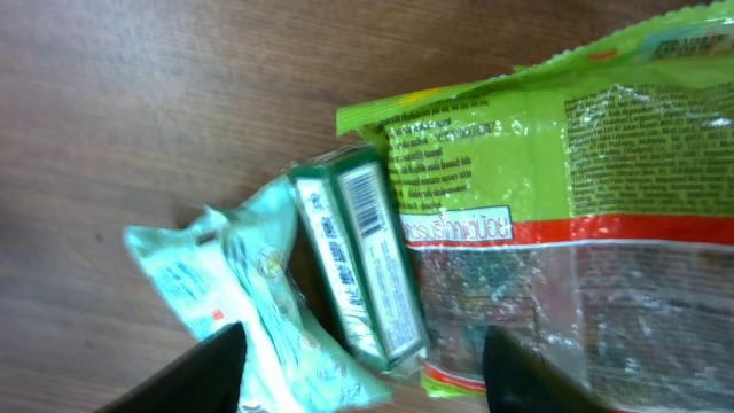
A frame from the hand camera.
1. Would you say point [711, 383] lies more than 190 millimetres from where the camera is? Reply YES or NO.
NO.
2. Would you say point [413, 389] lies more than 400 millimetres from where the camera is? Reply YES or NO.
NO.
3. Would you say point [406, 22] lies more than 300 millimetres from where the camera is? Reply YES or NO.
NO.
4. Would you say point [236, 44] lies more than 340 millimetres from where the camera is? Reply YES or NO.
NO.
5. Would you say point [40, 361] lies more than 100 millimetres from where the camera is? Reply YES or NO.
YES.
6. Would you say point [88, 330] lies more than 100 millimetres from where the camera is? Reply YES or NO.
YES.
